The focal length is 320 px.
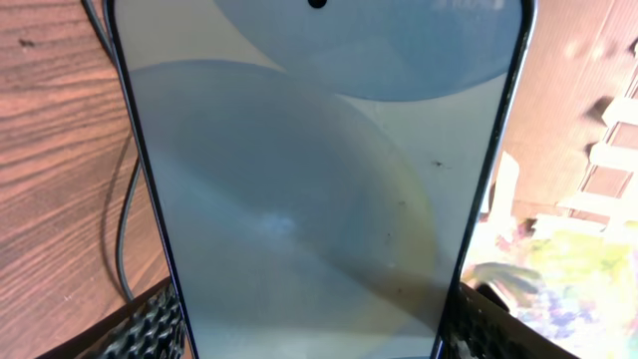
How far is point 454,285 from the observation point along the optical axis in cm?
8.2

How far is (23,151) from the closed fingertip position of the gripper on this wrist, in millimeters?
178

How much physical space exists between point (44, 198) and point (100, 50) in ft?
0.322

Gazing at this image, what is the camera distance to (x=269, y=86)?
2.47 inches

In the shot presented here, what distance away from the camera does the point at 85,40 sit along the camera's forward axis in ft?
0.638

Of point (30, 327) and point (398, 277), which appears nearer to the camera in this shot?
point (398, 277)

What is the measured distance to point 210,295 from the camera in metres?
0.086

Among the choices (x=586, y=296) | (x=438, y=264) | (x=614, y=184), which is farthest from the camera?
(x=586, y=296)

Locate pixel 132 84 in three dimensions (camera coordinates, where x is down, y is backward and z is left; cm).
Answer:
(-1.9, -6.3, 3.7)

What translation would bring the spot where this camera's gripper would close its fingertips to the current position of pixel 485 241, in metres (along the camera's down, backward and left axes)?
(0.155, -0.889, -0.508)

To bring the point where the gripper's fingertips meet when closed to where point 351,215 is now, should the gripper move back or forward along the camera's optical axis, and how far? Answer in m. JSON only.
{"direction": "back", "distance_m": 0.021}

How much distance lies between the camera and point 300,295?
86 mm

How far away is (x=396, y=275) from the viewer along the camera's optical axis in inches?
3.20

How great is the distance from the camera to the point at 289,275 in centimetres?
8.3

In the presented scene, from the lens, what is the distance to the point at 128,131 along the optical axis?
0.239 metres

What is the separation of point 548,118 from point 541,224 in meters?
0.321

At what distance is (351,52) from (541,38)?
0.865 meters

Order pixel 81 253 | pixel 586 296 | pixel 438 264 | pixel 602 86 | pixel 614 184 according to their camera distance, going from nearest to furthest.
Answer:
pixel 438 264 → pixel 81 253 → pixel 602 86 → pixel 614 184 → pixel 586 296

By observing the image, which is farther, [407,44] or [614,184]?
[614,184]

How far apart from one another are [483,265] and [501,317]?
1.104 meters

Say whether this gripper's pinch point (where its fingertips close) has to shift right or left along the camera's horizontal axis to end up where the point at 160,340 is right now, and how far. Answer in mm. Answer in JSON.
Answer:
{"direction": "left", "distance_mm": 38}

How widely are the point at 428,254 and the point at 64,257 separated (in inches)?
8.89

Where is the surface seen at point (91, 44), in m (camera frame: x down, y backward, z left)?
(-0.084, -0.199, 0.142)

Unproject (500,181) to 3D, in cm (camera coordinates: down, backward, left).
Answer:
(0.5, -88.4, -49.7)

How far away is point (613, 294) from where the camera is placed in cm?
98.3

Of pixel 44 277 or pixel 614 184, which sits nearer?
pixel 44 277

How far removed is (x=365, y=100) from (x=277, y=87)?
0.056ft
